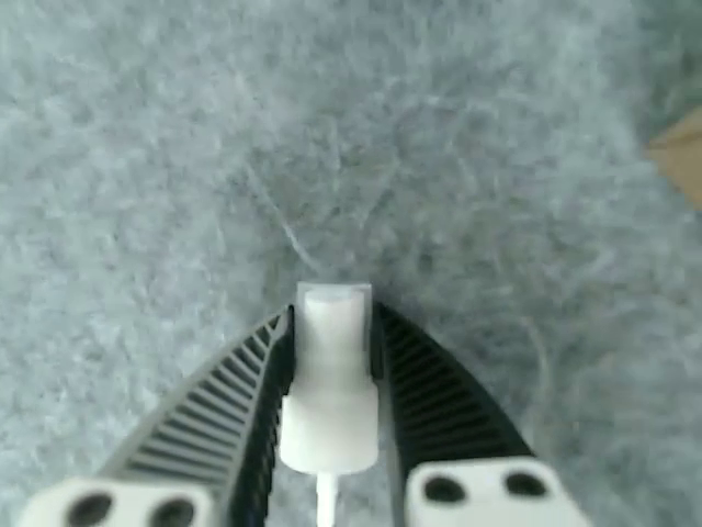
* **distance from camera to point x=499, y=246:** 4.6 inches
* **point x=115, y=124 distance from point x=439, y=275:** 3.9 inches
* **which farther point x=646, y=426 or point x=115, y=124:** point x=115, y=124
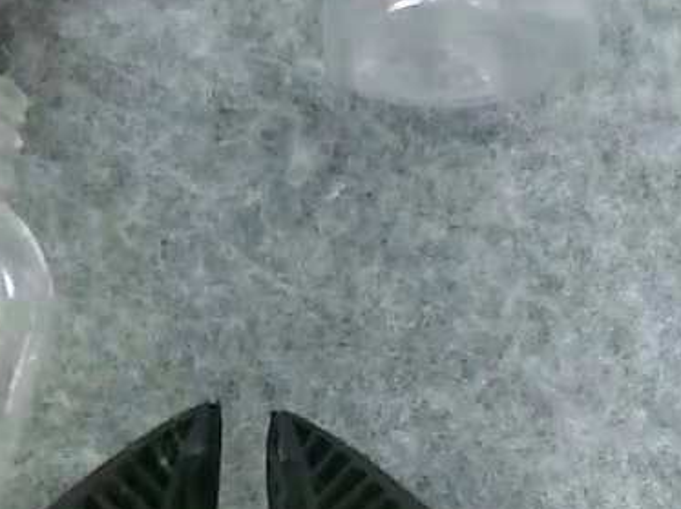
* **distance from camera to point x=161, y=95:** 5.6 inches
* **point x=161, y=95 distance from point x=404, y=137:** 1.7 inches
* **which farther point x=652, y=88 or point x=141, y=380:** point x=652, y=88
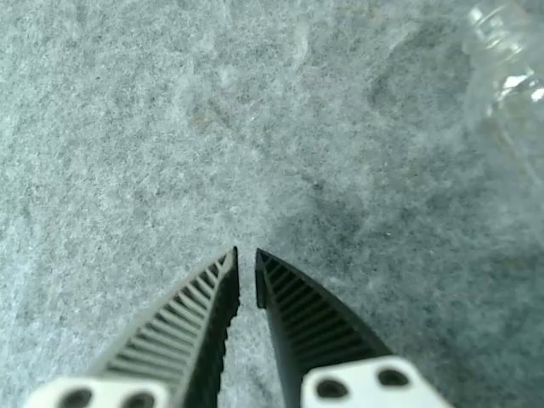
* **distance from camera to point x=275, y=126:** 5.7 inches
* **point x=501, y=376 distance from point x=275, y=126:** 4.3 inches
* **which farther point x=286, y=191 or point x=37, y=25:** point x=37, y=25
